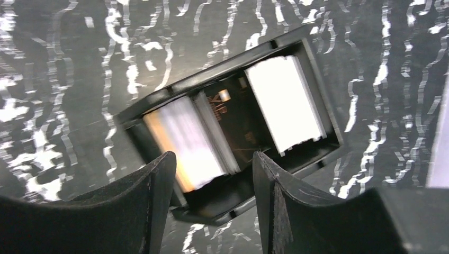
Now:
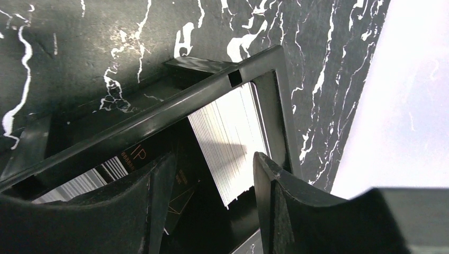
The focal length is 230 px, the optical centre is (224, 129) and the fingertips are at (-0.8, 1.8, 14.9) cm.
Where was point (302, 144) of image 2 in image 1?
[369, 134]
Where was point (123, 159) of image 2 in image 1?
[209, 105]
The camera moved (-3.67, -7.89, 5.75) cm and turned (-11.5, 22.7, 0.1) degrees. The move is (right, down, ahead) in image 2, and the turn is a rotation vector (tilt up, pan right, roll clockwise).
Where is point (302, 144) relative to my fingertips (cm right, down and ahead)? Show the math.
Match in image 1: (369, 134)
Lens distortion: small
Without the rotation = (369, 134) rotated by (11.5, -22.7, -0.1) degrees = (264, 89)
Shift in y = 89 - 144 = -55 px
Pixels from centre = 89 - 129 = -40 px
Depth = (focal length * move down - pixels from centre * move ahead) / shift = (230 * (-7.89) - (-40) * 5.75) / (-55) = (-1814.7 - (-230)) / (-55) = -1584.7 / (-55) = 28.8 cm
Right of the camera = (x - centre x) * depth / focal length = (302 - 224) * 28.8 / 230 = 9.8 cm
Down from the camera = (y - centre y) * depth / focal length = (144 - 129) * 28.8 / 230 = 1.9 cm
Offset = (right, down, depth) - fingertips = (9.8, 1.9, 28.8) - (-0.8, 1.8, 14.9) = (10.6, 0.1, 13.9) cm
Between the fingers? no
